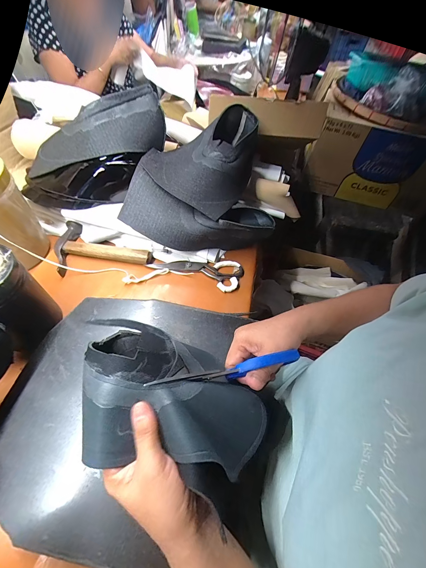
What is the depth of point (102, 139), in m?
0.380
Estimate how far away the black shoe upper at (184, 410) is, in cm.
26.9
